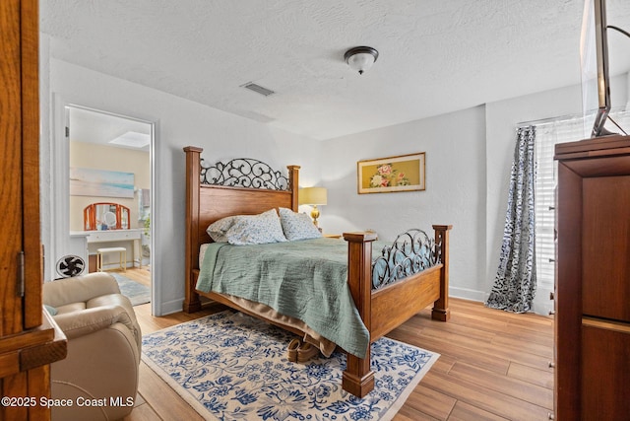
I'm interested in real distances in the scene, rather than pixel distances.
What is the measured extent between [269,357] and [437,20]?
267cm

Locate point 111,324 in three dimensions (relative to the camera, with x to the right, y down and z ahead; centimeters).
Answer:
(-100, 56, 141)

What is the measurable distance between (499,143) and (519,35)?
152cm

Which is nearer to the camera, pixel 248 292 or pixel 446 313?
pixel 248 292

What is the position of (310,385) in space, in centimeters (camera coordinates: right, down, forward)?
(-3, 111, 183)

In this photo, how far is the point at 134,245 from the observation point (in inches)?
233

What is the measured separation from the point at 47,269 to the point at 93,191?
3.66 metres

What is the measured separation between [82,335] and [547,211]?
403cm

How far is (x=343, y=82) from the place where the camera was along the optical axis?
2.86 meters

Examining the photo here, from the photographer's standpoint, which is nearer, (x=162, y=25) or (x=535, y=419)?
(x=535, y=419)

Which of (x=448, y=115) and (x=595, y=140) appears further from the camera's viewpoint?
(x=448, y=115)

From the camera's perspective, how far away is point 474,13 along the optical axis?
6.13 feet

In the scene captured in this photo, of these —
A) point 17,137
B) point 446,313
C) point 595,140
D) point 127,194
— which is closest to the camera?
point 17,137

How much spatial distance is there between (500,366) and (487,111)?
2756 millimetres

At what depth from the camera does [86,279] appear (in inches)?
78.8

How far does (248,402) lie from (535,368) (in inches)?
78.5

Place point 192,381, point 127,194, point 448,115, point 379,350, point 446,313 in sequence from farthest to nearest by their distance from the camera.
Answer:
point 127,194 → point 448,115 → point 446,313 → point 379,350 → point 192,381

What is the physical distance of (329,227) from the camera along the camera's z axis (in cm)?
509

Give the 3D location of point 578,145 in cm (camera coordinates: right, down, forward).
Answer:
(65, -16, 71)

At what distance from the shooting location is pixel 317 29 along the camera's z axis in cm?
203

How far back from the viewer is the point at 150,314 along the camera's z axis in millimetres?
3115

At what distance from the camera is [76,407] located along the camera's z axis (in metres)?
1.32

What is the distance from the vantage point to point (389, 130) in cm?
433
